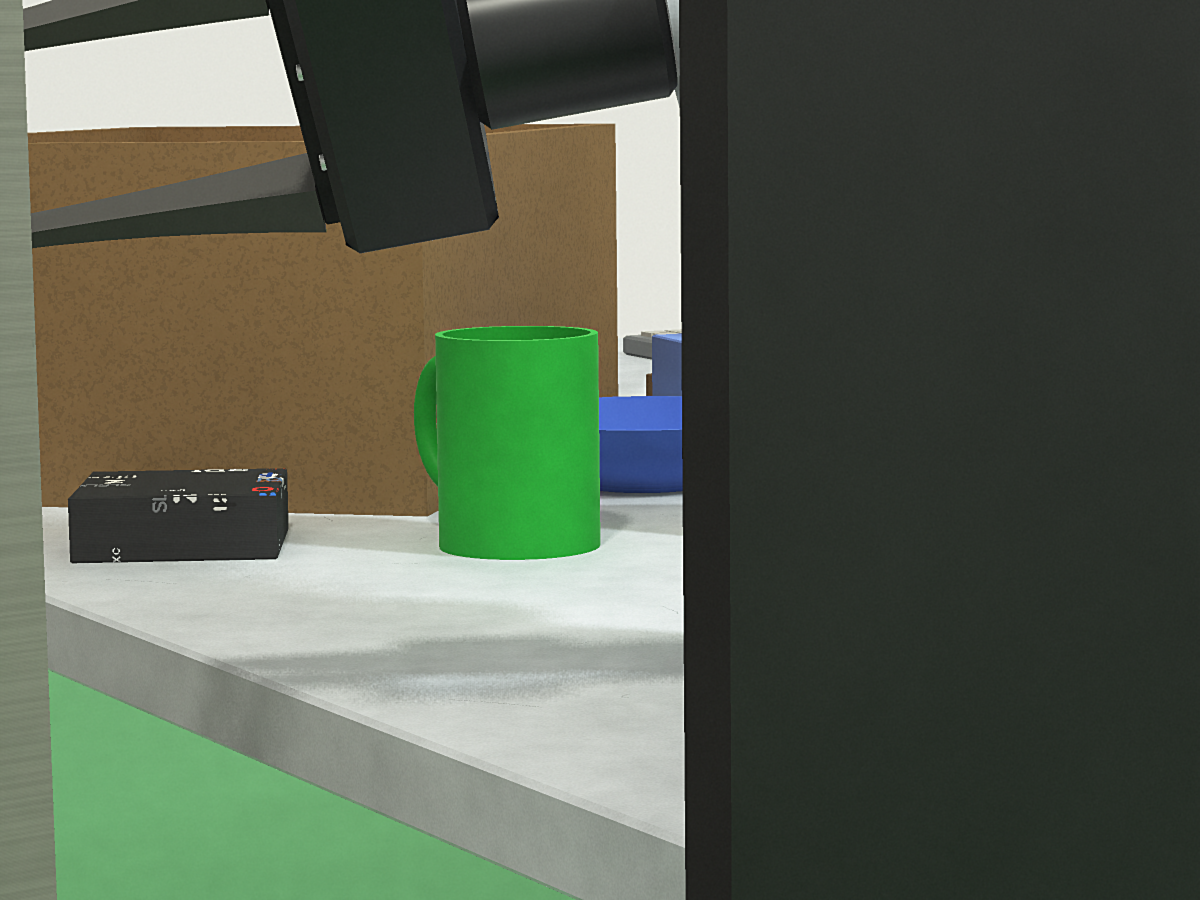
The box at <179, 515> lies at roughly 1.16 m from the camera.
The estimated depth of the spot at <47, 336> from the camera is 1.30 m.
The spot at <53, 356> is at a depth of 1.30 m.
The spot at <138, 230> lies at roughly 0.87 m from the camera.
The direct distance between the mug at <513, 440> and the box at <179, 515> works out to 0.14 m.
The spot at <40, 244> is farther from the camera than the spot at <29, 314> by 0.29 m.
